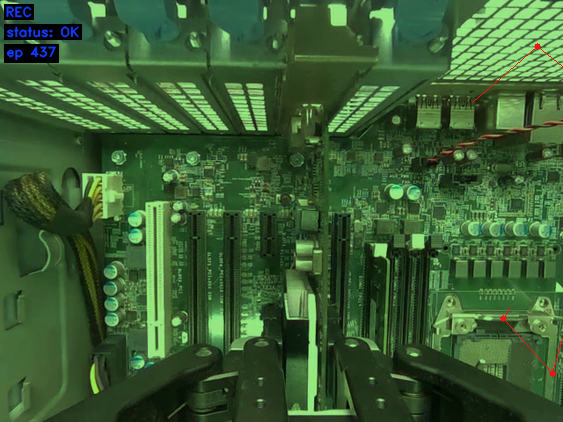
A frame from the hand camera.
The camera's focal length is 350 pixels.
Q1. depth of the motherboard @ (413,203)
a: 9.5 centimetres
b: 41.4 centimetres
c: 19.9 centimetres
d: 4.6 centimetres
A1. c

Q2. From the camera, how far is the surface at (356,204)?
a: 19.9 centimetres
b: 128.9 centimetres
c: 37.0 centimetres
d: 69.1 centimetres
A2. a

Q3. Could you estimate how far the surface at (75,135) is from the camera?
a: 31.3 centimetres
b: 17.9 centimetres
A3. b

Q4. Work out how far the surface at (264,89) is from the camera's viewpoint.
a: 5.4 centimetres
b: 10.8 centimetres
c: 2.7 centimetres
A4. b

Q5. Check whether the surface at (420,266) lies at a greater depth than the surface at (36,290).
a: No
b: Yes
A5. b

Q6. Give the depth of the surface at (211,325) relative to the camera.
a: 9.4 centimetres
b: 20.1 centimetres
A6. b

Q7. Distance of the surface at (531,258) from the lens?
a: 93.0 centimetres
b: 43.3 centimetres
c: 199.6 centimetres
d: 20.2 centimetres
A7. d

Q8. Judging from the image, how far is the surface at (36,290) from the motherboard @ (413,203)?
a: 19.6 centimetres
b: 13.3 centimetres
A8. a

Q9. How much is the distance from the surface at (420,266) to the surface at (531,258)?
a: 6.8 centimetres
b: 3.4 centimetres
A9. a

